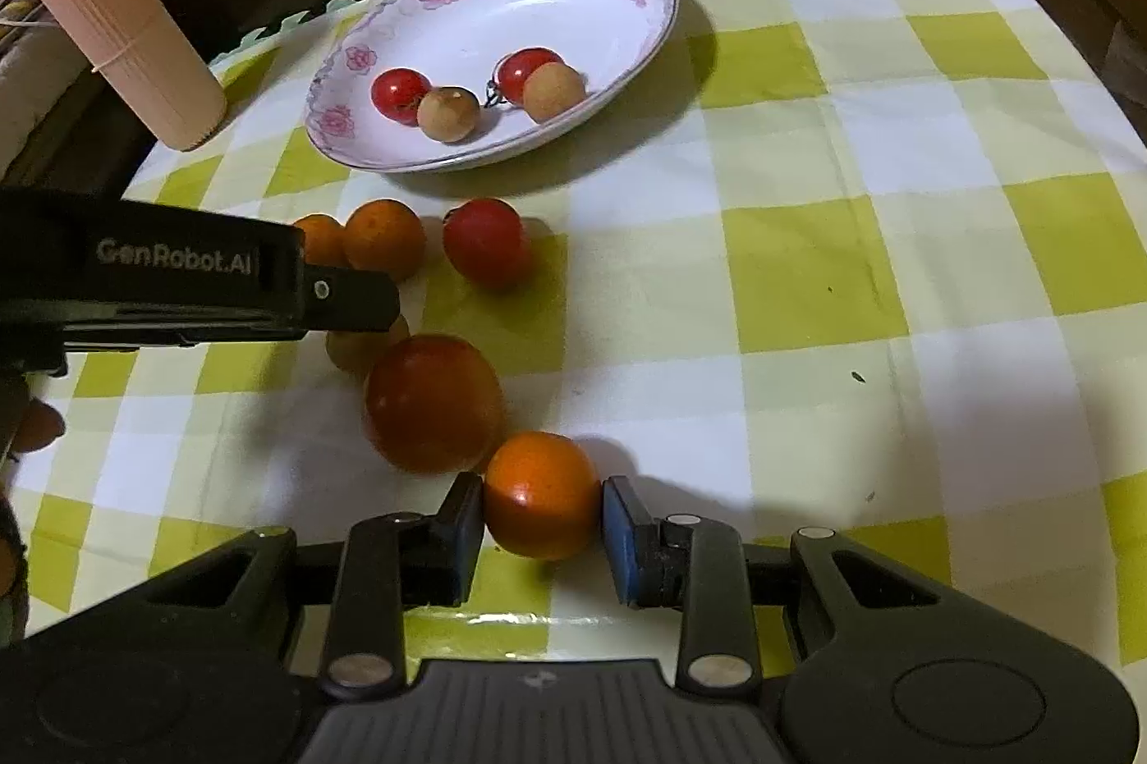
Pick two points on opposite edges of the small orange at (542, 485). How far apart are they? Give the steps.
Physical span ≈ 2.8 cm
Endpoints: (542, 432), (542, 559)
Span in the image = 559 - 432 = 127 px
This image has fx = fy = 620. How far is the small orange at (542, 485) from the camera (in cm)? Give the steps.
Depth = focal length × physical span / span in the image = 620 × 2.8 / 127 = 13.7 cm
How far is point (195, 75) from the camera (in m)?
0.321
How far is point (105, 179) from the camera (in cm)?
36.5
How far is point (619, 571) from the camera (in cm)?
10.9
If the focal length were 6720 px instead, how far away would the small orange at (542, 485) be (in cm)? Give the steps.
Depth = focal length × physical span / span in the image = 6720 × 2.8 / 127 = 148.2 cm
